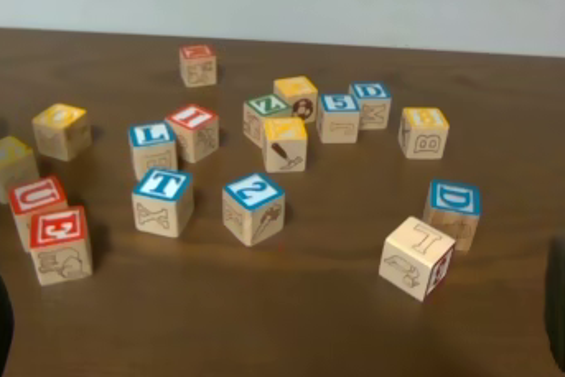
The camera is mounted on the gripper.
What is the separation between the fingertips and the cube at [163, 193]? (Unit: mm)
247 mm
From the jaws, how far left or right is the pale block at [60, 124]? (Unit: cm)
16.1 cm left
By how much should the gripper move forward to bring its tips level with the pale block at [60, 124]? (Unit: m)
0.290 m
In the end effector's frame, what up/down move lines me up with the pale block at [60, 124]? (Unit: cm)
9.4 cm down
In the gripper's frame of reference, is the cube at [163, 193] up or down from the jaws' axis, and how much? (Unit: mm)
106 mm down
